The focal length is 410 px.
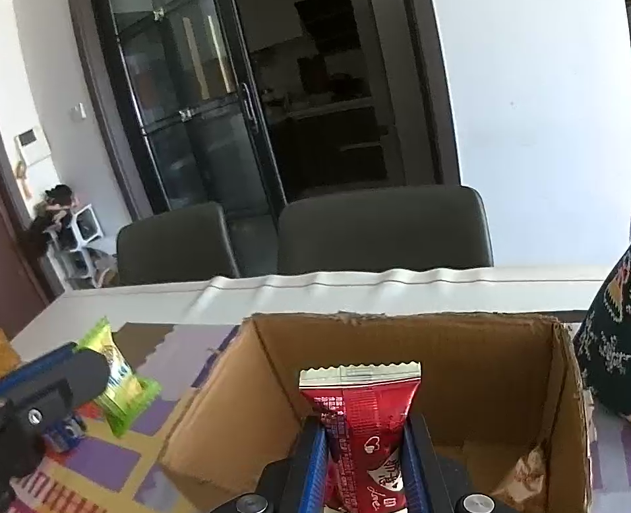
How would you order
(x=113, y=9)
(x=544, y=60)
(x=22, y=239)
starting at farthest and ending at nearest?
(x=22, y=239)
(x=113, y=9)
(x=544, y=60)

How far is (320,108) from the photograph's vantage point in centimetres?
331.3

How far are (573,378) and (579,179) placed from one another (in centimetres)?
120.4

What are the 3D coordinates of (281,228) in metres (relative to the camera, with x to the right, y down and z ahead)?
(-0.062, -0.052, 0.743)

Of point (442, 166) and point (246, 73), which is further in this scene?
point (246, 73)

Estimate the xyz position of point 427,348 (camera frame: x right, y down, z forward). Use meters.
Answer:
(0.077, 0.062, 0.266)

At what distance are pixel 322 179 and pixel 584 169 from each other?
2.656 meters

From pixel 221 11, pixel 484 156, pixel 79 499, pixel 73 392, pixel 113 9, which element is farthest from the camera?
pixel 113 9

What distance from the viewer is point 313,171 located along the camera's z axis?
3.586m

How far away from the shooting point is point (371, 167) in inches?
132.45

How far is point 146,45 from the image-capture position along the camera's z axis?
1575 mm

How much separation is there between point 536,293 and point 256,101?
1.330 metres

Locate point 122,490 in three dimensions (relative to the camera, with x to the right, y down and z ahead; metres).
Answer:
(-0.226, 0.249, 0.363)

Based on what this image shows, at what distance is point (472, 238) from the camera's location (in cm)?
60.5

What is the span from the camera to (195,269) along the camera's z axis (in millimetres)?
921

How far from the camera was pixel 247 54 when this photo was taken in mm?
1444

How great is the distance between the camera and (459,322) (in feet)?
0.818

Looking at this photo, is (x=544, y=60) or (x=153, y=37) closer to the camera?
(x=544, y=60)

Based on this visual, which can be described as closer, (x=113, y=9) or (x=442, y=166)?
(x=442, y=166)

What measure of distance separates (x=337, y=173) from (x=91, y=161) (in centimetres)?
214.2

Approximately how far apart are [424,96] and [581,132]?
0.521m

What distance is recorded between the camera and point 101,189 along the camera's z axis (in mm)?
1917

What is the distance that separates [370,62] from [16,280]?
2168mm
